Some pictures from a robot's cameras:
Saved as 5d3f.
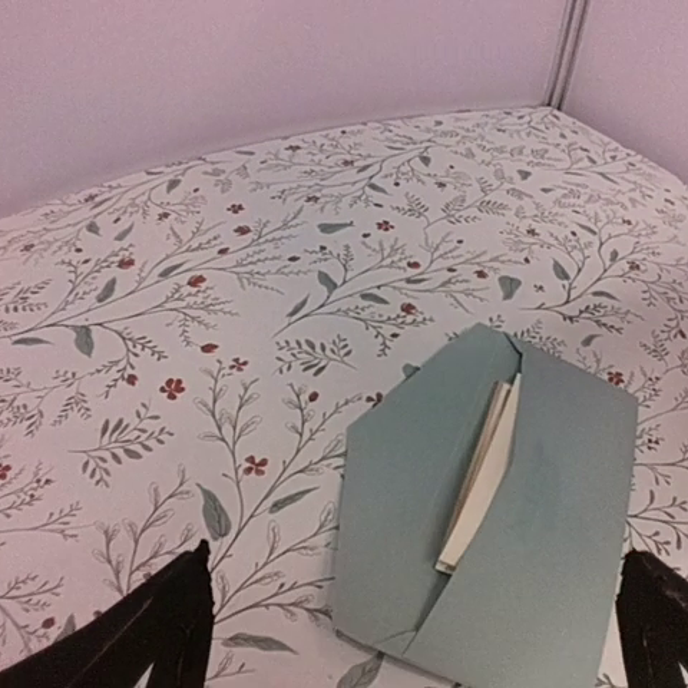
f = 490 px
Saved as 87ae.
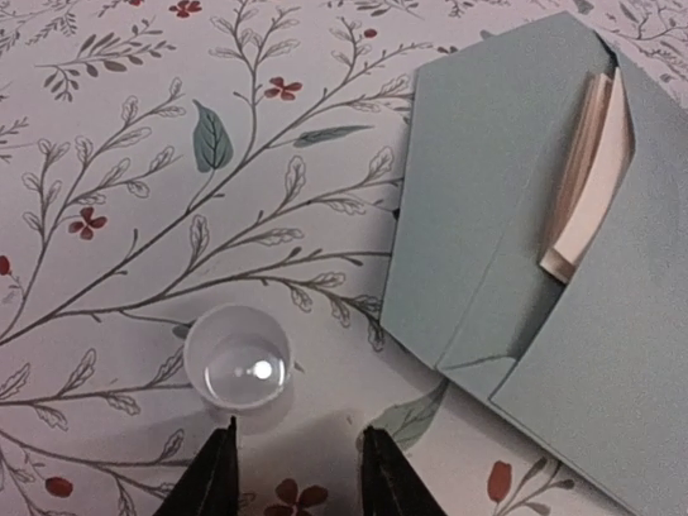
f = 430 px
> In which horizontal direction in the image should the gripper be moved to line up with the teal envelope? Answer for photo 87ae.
right
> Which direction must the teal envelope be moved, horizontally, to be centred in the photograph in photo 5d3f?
left
